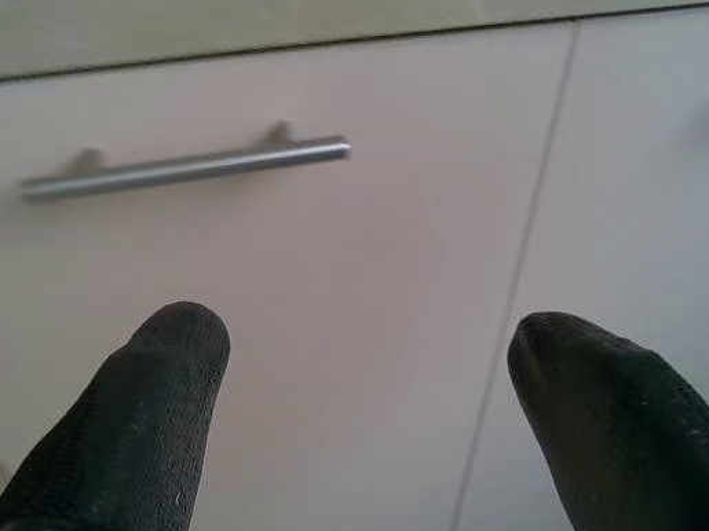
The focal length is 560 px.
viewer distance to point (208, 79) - 24.6 cm.
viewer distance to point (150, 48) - 22.8 cm.
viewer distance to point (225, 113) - 25.9 cm.
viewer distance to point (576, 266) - 40.9 cm.
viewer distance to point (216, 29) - 22.9 cm.
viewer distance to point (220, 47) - 23.4 cm.
